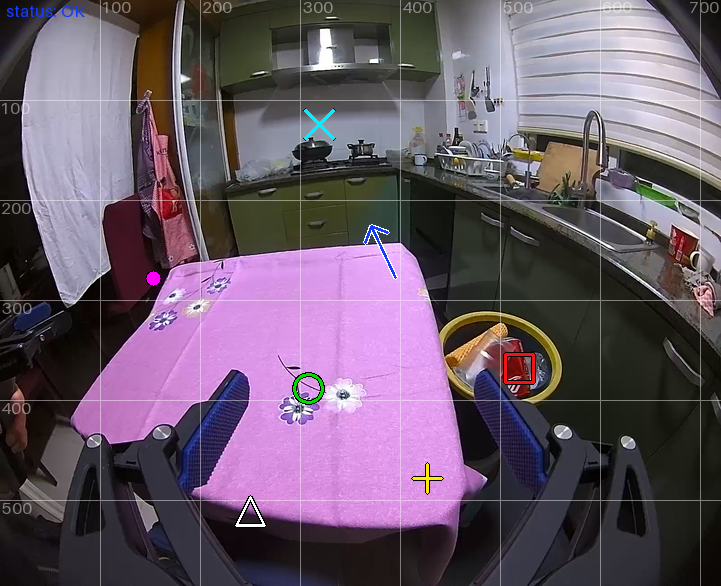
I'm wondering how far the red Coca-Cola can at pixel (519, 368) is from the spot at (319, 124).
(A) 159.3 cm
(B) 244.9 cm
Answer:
(B)
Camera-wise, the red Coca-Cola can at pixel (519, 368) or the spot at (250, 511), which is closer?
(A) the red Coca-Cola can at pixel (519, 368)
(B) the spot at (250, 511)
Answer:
(B)
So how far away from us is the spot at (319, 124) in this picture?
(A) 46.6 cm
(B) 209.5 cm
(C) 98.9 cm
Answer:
(B)
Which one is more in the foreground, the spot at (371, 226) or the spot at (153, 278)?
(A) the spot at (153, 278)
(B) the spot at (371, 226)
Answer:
(A)
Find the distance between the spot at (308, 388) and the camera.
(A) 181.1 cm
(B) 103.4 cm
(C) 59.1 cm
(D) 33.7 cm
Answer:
(D)
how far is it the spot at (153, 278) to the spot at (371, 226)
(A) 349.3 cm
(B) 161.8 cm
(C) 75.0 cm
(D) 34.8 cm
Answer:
(B)
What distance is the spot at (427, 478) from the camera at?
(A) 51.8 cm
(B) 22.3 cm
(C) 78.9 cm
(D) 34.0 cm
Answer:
(B)
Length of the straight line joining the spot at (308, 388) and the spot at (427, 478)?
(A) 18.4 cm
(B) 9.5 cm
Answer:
(A)
